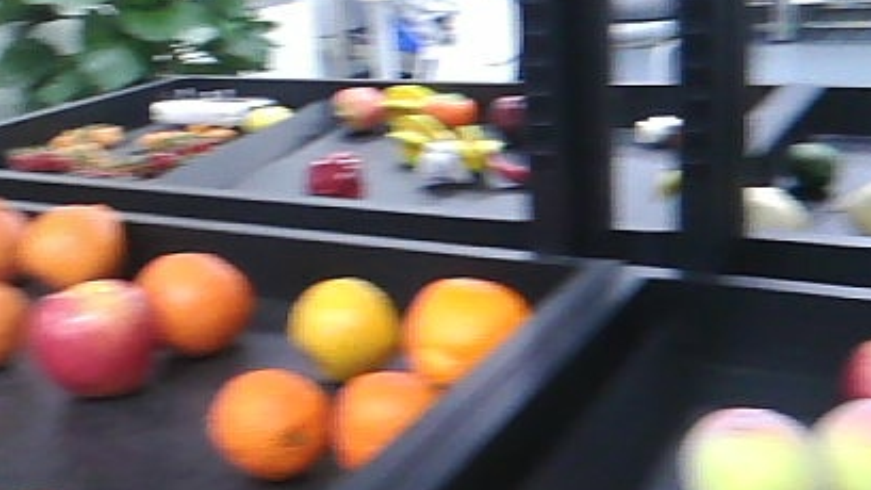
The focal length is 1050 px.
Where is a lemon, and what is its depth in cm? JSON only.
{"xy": [341, 322], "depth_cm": 81.4}
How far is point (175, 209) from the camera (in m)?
1.210
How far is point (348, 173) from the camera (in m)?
1.314
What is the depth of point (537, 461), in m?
0.657
